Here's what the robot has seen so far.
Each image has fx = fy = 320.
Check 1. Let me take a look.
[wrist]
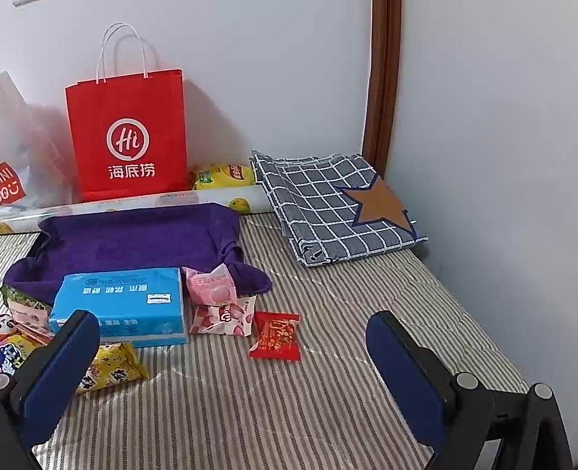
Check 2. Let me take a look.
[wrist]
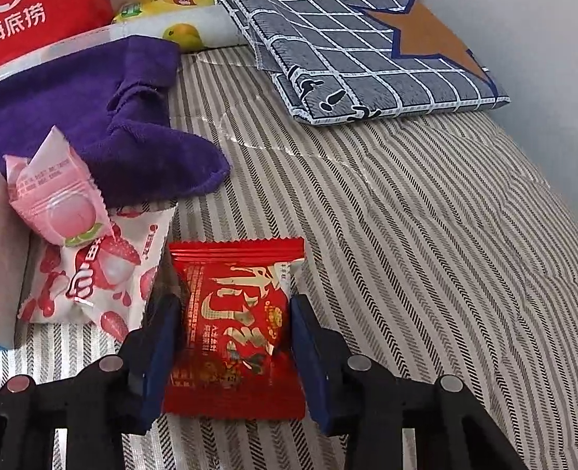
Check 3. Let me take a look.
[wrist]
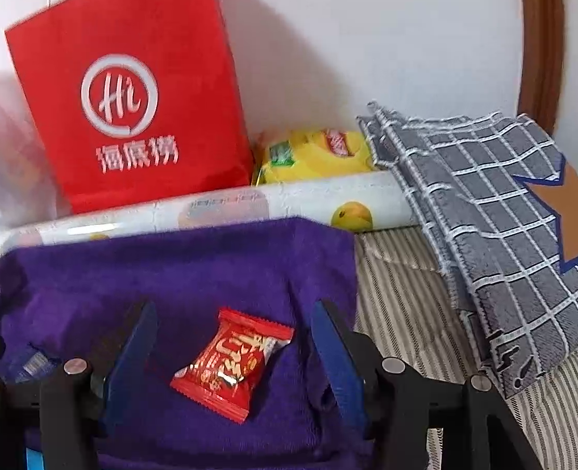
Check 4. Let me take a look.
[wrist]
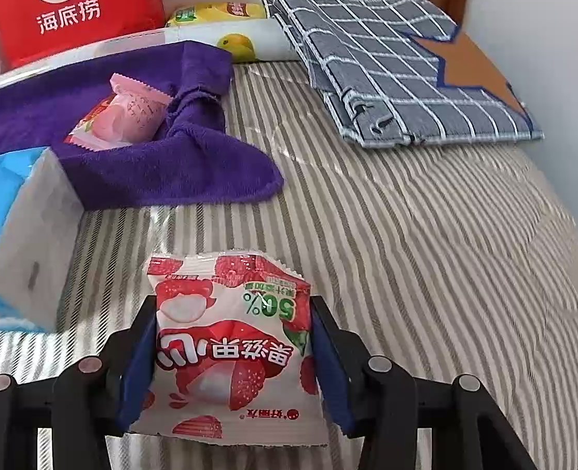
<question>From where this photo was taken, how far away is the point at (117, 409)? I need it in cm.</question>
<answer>6.1cm</answer>
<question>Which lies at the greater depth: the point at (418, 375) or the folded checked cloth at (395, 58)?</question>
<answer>The folded checked cloth at (395, 58)</answer>
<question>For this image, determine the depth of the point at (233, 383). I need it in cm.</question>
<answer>9.2cm</answer>
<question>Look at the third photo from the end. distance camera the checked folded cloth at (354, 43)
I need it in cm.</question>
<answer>25.6cm</answer>
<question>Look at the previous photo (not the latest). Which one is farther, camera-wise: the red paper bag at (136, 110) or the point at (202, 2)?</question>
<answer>The red paper bag at (136, 110)</answer>
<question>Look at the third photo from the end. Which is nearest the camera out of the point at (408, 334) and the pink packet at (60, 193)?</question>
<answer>The pink packet at (60, 193)</answer>
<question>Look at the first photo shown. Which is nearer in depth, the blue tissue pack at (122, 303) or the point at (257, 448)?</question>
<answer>The point at (257, 448)</answer>
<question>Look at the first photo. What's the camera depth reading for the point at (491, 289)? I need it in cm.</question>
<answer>49.1cm</answer>
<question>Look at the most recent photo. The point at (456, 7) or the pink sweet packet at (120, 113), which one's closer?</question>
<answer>The pink sweet packet at (120, 113)</answer>
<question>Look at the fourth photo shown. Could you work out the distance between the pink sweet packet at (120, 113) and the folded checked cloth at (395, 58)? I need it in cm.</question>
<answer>26.4cm</answer>
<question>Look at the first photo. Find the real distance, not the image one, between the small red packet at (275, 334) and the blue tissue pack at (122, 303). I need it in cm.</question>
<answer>17.3cm</answer>
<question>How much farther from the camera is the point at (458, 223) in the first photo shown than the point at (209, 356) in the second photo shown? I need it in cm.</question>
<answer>47.5cm</answer>
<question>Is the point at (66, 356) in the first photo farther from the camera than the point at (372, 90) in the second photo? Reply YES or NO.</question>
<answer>NO</answer>
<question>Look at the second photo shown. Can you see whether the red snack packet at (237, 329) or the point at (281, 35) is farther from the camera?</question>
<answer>The point at (281, 35)</answer>
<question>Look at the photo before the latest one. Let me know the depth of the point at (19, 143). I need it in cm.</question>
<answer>28.2cm</answer>
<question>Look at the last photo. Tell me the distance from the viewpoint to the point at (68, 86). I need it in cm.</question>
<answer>26.3cm</answer>
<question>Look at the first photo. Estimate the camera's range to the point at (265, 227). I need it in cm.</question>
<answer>59.0cm</answer>
